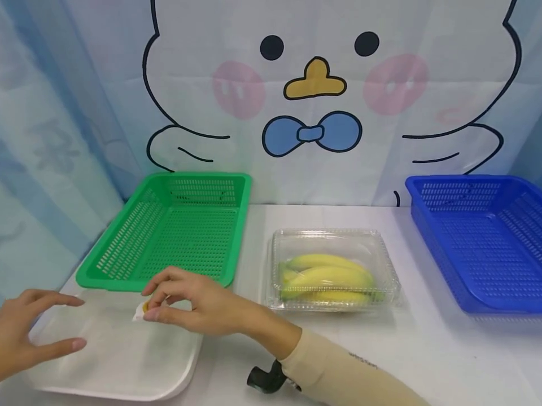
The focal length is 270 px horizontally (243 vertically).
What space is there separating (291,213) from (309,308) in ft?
0.99

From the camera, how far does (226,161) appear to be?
0.66 meters

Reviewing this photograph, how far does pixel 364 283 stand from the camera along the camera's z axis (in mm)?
491

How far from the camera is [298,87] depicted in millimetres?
531

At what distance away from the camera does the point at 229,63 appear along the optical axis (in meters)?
0.51

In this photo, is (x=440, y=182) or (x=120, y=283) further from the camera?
(x=440, y=182)

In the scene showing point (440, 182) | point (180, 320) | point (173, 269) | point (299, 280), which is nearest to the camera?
point (180, 320)

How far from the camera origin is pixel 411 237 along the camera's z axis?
63.1cm

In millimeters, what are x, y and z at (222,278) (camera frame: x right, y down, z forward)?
(-78, 135, 438)

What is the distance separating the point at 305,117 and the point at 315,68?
0.326ft

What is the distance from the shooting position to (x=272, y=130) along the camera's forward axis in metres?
0.59

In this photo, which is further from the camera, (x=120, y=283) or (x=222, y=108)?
(x=222, y=108)

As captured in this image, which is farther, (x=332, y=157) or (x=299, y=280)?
(x=332, y=157)

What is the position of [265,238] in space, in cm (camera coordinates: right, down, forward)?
(-1.3, 9.4, 64.8)

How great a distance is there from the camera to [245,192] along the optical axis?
61.8cm

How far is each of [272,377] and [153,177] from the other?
52.4cm

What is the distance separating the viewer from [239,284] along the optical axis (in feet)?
1.79

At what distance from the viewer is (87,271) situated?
454 millimetres

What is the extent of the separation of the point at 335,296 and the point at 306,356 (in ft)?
0.54

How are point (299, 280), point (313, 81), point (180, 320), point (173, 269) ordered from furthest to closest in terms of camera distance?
point (313, 81), point (299, 280), point (173, 269), point (180, 320)

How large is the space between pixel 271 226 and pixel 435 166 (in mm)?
412

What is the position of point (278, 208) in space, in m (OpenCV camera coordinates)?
(0.019, 0.017, 0.724)

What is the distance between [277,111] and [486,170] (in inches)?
19.59
